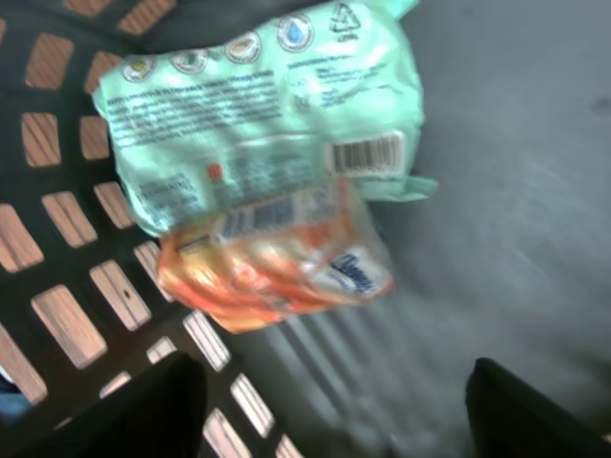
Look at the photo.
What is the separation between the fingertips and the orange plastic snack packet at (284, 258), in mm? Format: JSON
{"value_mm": 47}
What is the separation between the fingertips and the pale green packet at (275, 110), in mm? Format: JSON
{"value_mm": 95}
